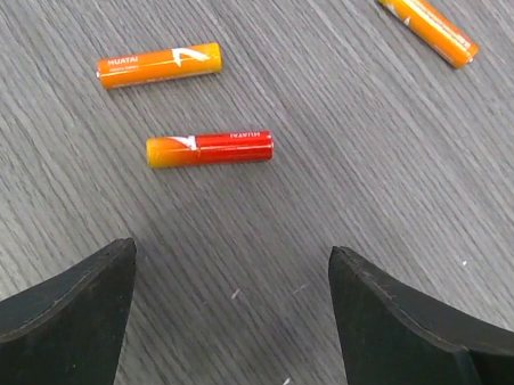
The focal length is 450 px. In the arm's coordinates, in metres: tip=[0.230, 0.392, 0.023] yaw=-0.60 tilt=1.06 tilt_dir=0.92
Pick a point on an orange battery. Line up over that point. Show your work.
Orange battery: pixel (408, 6)
Going straight down, the gripper lands at: (229, 254)
Offset right in the picture ≈ 0.065 m
Offset up in the picture ≈ 0.092 m
Picture right, in the arm's axes = (cos(yaw), sin(yaw)) = (cos(-0.60), sin(-0.60)) = (0.825, -0.565)
Picture up, in the arm's axes = (-sin(yaw), cos(yaw)) = (0.565, 0.825)
Move = offset right × picture right + offset up × picture up = 0.065 × (0.825, -0.565) + 0.092 × (0.565, 0.825) = (0.106, 0.039) m
Target = tip + move = (0.230, 0.392) + (0.106, 0.039) = (0.336, 0.431) m
Distance to move = √(0.106² + 0.039²) = 0.113 m
Lined up before moving (within 0.02 m)? 0.113 ≥ 0.02, so no
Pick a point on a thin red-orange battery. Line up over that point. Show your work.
Thin red-orange battery: pixel (166, 152)
Going straight down, the gripper lands at: (229, 254)
Offset right in the picture ≈ -0.022 m
Offset up in the picture ≈ 0.034 m
Picture right, in the arm's axes = (cos(yaw), sin(yaw)) = (cos(-0.60), sin(-0.60)) = (0.825, -0.565)
Picture up, in the arm's axes = (-sin(yaw), cos(yaw)) = (0.565, 0.825)
Move = offset right × picture right + offset up × picture up = -0.022 × (0.825, -0.565) + 0.034 × (0.565, 0.825) = (0.001, 0.040) m
Target = tip + move = (0.230, 0.392) + (0.001, 0.040) = (0.231, 0.432) m
Distance to move = √(0.001² + 0.040²) = 0.040 m
Lined up before moving (within 0.02 m)? 0.040 ≥ 0.02, so no
